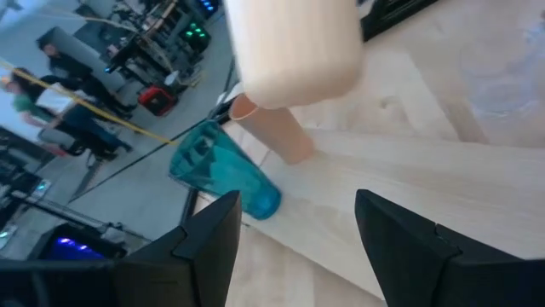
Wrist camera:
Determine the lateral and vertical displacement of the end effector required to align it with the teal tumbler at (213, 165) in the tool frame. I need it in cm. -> 8.5 cm to the left / 6.9 cm down.
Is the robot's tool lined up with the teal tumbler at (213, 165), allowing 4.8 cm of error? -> No.
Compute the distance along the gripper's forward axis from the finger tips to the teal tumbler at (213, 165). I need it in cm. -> Approx. 21.2 cm.
